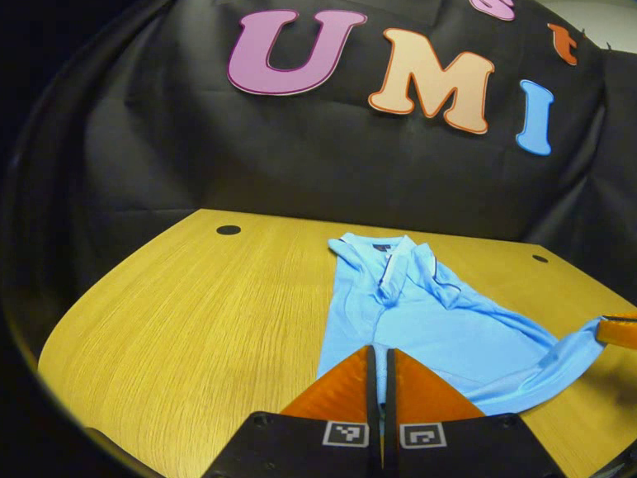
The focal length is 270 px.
[request] Using depth, how far is pixel (509, 360) from pixel (191, 324)?
[reply] 14.3 inches
[request] Using depth, how far is the wooden table seen at (205, 313) from the light blue polo shirt seen at (436, 321)?
[reply] 11.2 inches
[request] Using depth, how far is pixel (454, 59) from pixel (385, 243)?
[reply] 22.6 inches
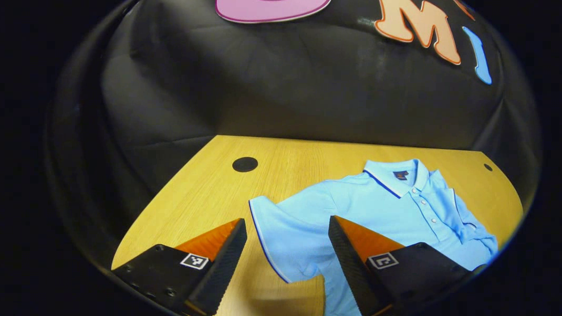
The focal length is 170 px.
[request] Using depth, how far is pixel (318, 48) from the shirt seen at (374, 203)?
[reply] 14.2 inches
[request] Using depth, how far is the table seen at (206, 187) from pixel (313, 111)?
[reply] 11.5 inches
[request] Using depth, how far is pixel (296, 61) from pixel (354, 30)?
[reply] 6.4 inches
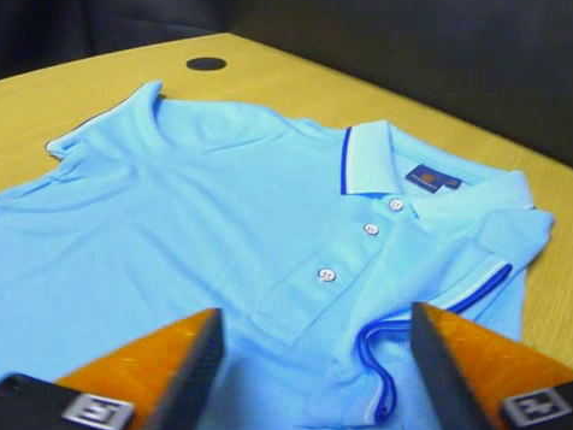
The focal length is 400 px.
[request] Using depth, how far is the light blue polo shirt seen at (178, 231) from pixel (236, 163)?
[reply] 3.6 inches
[request] Using depth, how far is pixel (71, 258) from pixel (421, 69)?
[reply] 15.6 inches
[request] Using depth, how far is pixel (509, 306) from pixel (547, 196)?
[reply] 6.6 inches
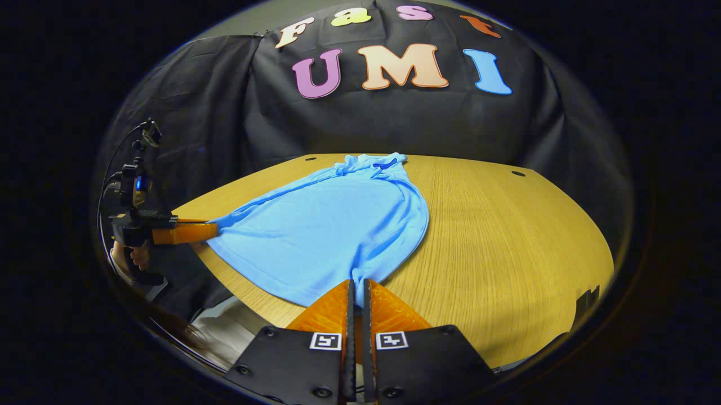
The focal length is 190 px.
[request] Using depth, how far is the table seen at (507, 235) from pixel (298, 273)?
[reply] 10.8 inches
[request] Using depth, how far is pixel (266, 277) from the shirt seen at (332, 225)?
[reply] 4.8 inches
[request] Using depth, how far is pixel (290, 113) from pixel (435, 167)?
[reply] 30.9 inches
